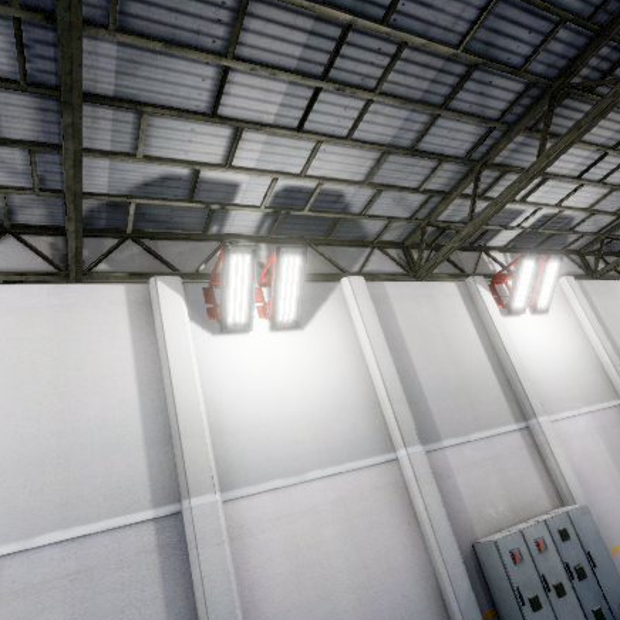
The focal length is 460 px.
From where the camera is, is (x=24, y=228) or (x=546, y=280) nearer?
(x=24, y=228)

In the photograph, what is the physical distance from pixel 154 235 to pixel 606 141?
995 cm

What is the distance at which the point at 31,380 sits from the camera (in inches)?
267

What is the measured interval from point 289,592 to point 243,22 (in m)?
7.96

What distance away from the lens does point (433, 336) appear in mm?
10647

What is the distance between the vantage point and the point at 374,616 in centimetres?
705

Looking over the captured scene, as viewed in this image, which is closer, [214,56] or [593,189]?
[214,56]

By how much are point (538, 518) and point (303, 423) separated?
5301 mm

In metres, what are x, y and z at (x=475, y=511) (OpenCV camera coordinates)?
(3.28, 4.00, 8.77)

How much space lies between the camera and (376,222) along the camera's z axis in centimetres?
1071

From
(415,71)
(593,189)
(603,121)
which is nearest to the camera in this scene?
(415,71)

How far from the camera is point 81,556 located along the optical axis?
5964mm

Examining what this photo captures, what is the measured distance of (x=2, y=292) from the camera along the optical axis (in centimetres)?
725

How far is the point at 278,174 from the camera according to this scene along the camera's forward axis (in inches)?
328

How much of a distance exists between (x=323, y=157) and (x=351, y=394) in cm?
451

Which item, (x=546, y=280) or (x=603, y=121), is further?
(x=546, y=280)

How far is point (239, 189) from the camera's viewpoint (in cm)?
856

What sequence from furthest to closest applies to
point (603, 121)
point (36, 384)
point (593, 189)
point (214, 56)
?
point (593, 189)
point (603, 121)
point (36, 384)
point (214, 56)

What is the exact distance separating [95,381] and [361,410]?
4.78 meters

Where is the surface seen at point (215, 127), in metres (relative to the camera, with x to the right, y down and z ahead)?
(-1.45, -2.79, 7.19)

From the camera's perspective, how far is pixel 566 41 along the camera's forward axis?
24.5ft

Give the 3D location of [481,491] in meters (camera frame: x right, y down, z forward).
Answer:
(3.49, 3.72, 9.05)

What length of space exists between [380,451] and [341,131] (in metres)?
5.85
